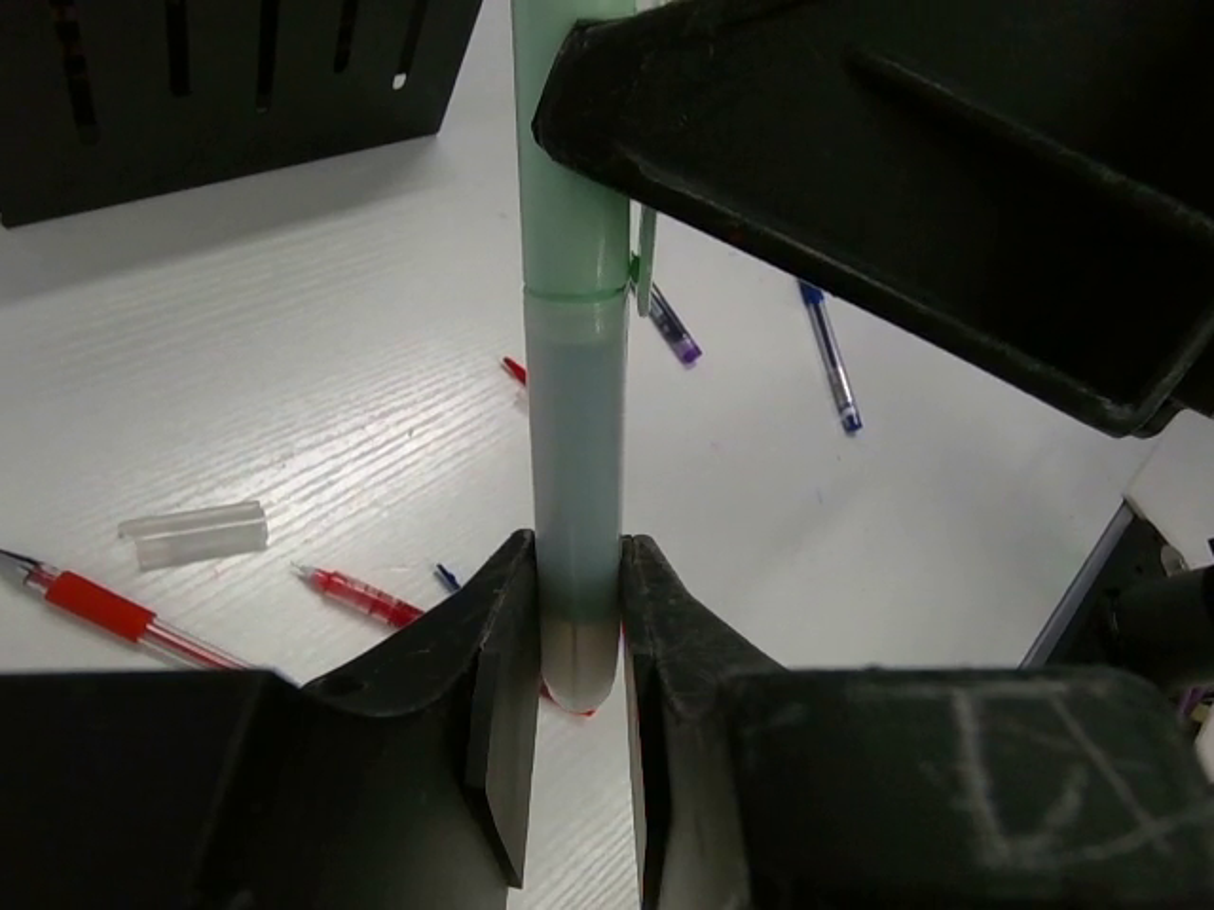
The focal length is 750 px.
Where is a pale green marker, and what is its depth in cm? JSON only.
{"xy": [575, 222], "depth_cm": 9.4}
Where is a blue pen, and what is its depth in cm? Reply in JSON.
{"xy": [854, 425], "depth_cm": 41.5}
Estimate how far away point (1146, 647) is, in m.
0.413
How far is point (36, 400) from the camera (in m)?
0.247
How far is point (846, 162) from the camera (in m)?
0.085
